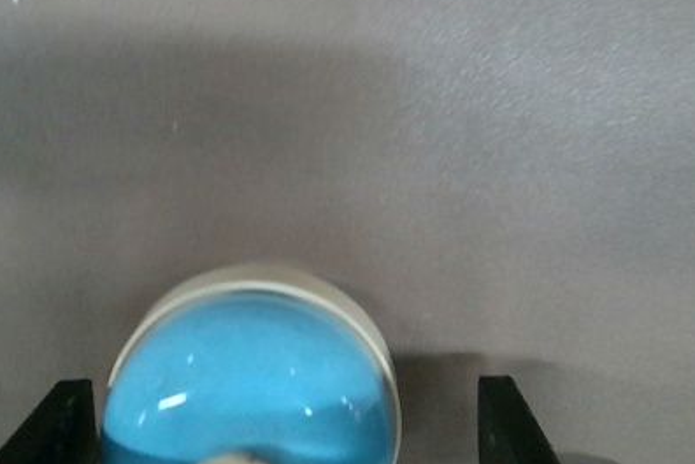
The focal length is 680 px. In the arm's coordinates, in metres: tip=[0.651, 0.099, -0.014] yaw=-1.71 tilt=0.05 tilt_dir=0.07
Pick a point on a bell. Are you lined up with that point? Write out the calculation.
Bell: at (251, 422)
Spot straight below the gripper: (285, 392)
Gap right in the picture ≈ -0.002 m
Gap up in the picture ≈ 0.015 m, after correcting for the viewing angle (in raw pixels, the point is below the landing spot)
Picture right, in the arm's axes = (cos(yaw), sin(yaw)) = (cos(-1.71), sin(-1.71)) = (-0.139, -0.990)
Picture up, in the arm's axes = (-sin(yaw), cos(yaw)) = (0.990, -0.139)
Move = gap right × picture right + gap up × picture up = -0.002 × (-0.139, -0.990) + 0.015 × (0.990, -0.139) = (0.015, 0.000) m
Target = tip + move = (0.651, 0.099) + (0.015, 0.000) = (0.666, 0.099) m
Distance to move = √(0.015² + 0.000²) = 0.015 m
Lined up (within 0.02 m)? 0.015 < 0.02, so yes
